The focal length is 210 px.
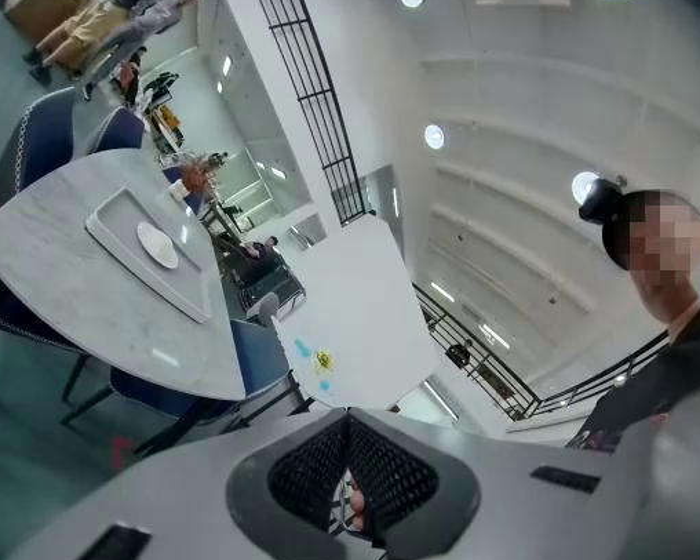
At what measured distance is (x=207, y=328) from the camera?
507 mm

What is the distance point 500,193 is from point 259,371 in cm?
580.3

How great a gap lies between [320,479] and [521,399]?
20.514 feet

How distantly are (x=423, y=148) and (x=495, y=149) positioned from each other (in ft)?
5.919

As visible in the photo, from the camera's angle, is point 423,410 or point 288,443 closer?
point 288,443

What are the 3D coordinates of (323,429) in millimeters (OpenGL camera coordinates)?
(-12, -65, -77)

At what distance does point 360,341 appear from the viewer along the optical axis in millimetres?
3098

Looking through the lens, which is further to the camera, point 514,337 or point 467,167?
point 514,337

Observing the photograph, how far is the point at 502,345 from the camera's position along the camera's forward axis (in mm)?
5889

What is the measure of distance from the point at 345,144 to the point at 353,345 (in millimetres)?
4094

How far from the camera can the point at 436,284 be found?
7.614 metres

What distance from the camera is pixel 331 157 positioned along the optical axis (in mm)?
4226

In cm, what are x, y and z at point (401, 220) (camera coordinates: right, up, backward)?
(155.4, 182.7, -619.2)

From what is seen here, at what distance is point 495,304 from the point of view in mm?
5749

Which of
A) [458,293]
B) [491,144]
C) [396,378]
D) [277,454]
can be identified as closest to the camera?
[277,454]

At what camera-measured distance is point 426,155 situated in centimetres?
506.1

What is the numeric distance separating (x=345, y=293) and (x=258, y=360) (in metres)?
2.997

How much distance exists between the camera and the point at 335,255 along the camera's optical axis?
14.298ft

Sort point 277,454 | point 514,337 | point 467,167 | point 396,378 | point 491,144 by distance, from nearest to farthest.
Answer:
1. point 277,454
2. point 396,378
3. point 491,144
4. point 467,167
5. point 514,337

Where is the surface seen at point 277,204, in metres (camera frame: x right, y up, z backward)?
(-2.120, 2.265, -5.911)

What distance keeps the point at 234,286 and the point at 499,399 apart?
6335mm

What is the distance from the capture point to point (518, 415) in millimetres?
3462

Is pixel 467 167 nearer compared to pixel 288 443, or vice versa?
pixel 288 443
